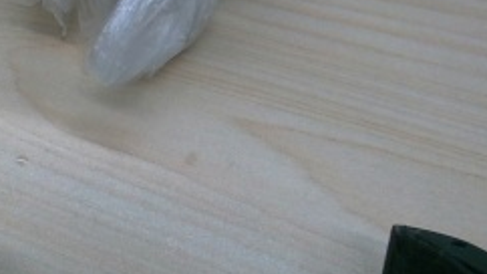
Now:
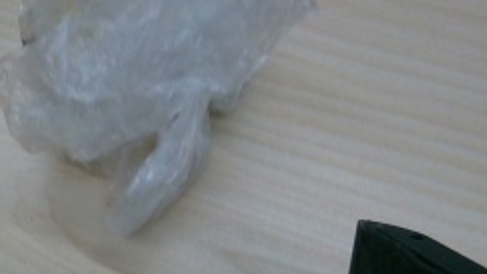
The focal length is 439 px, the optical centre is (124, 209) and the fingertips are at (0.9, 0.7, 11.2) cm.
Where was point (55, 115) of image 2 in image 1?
out of view
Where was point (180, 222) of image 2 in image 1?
[181, 88]
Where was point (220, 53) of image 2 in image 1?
out of view
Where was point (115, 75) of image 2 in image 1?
out of view
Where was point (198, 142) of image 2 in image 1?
out of view
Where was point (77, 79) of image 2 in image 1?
out of view
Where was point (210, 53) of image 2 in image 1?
out of view
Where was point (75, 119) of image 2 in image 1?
out of view
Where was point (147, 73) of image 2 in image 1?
out of view
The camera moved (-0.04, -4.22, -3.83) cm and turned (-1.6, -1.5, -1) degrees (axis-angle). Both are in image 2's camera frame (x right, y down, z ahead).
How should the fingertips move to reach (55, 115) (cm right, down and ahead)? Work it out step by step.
Same point in image 1: out of view, so can't triangulate
Depth ~ 14.1 cm
Right of the camera = (x - centre x) * depth / focal length = (55 - 124) * 14.1 / 439 = -2.2 cm
Down from the camera = (y - centre y) * depth / focal length = (115 - 209) * 14.1 / 439 = -3.0 cm
From the fingertips = (right, down, depth) - fingertips = (-2.2, -3.0, 14.1) - (0.9, 0.7, 11.2) = (-3.1, -3.7, 2.9) cm
If I closed now, would that point be between the fingertips? no
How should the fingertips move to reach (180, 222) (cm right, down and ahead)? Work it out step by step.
Same point in image 1: (181, 88)
Lens distortion: small
Corrected for the turn = (181, 88) rotated by (1.6, 1.5, 1) degrees = (195, 75)
Disparity in y = 75 - 222 = -147 px
Pixels from centre = 75 - 209 = -134 px
Depth = (focal length * move down - pixels from centre * move ahead) / disparity = (439 * (-4.22) - (-134) * (-3.83)) / (-147) = (-1852.58 - 513.22) / (-147) = -2365.8 / (-147) = 16.1 cm
Right of the camera = (x - centre x) * depth / focal length = (180 - 124) * 16.1 / 439 = 2.1 cm
Down from the camera = (y - centre y) * depth / focal length = (222 - 209) * 16.1 / 439 = 0.5 cm
From the fingertips = (right, down, depth) - fingertips = (2.1, 0.5, 16.1) - (0.9, 0.7, 11.2) = (1.2, -0.2, 4.9) cm
If I closed now, would that point be between the fingertips? no
